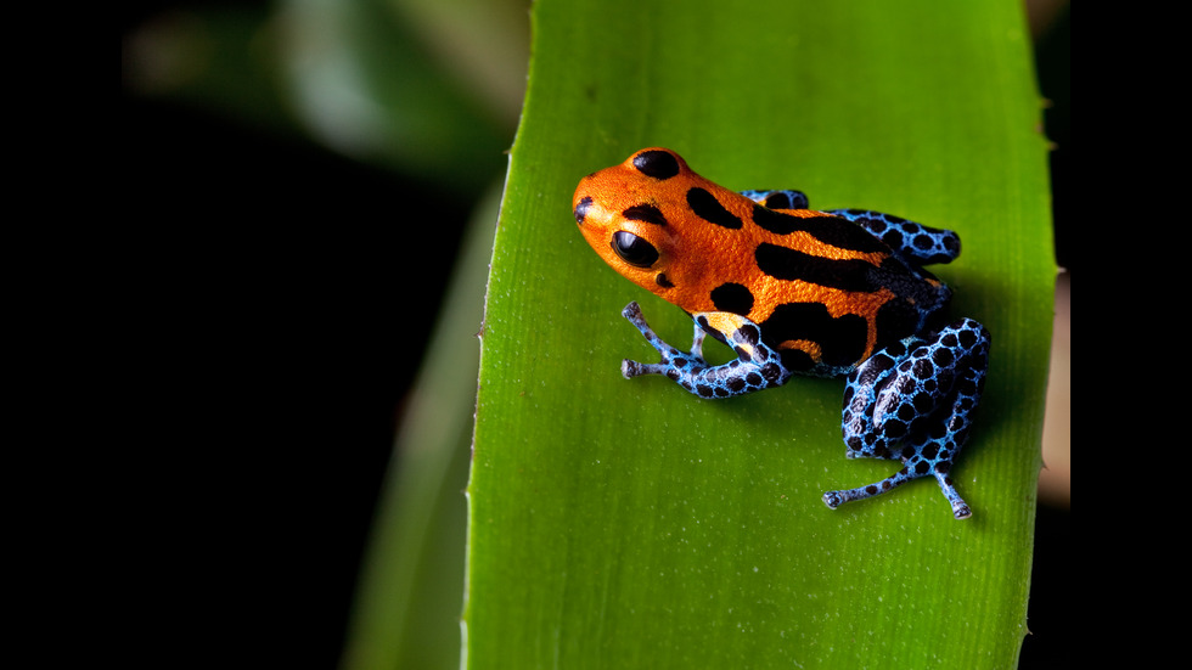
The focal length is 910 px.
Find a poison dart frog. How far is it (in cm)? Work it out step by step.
Location: (799, 305)
Opposite edges: (584, 178), (971, 411)
Apparent size = sqrt((971 - 584)^2 + (411 - 178)^2) = 452 px
Actual size ≈ 2.0 cm
Distance from the camera = focal length * actual size / apparent size = 910 * 2.0 / 452 = 4.0 cm
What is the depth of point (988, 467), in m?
0.039
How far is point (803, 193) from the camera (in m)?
0.042
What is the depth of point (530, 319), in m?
0.035
